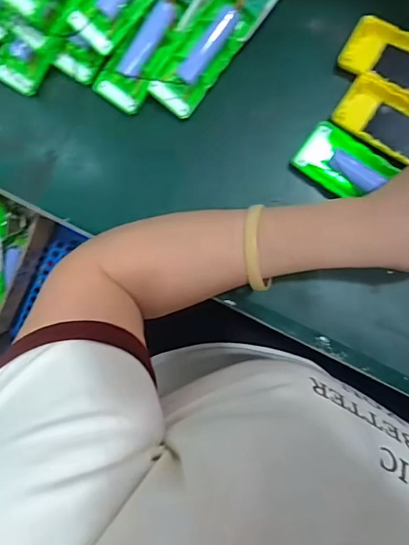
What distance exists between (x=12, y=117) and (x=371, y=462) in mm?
409

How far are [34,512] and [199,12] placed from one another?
14.34 inches

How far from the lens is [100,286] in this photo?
296 millimetres

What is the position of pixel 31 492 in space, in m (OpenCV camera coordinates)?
(-0.064, 0.082, 0.168)

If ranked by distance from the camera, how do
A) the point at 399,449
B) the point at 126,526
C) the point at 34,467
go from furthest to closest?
1. the point at 399,449
2. the point at 34,467
3. the point at 126,526

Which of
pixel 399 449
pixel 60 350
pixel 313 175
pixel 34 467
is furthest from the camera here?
pixel 313 175

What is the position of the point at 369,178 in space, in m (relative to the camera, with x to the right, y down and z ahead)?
(0.125, -0.072, 0.340)

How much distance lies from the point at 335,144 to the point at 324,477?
0.250m

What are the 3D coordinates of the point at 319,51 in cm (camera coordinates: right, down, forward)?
(9.8, -18.8, 37.6)

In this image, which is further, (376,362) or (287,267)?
(376,362)

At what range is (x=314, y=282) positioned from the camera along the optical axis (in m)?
0.386

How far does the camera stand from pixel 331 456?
9.40 inches

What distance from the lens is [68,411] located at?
204mm

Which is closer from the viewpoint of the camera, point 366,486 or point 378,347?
point 366,486

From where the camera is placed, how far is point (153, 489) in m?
0.173

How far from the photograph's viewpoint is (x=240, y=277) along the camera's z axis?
306 millimetres

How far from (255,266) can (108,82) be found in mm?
220

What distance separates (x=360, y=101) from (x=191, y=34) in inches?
5.89

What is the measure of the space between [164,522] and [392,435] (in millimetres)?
167

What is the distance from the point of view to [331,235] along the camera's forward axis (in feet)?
0.985

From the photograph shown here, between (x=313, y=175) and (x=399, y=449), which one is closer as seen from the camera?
(x=399, y=449)

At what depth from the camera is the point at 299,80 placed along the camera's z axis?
377 millimetres

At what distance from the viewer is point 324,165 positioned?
1.185 ft
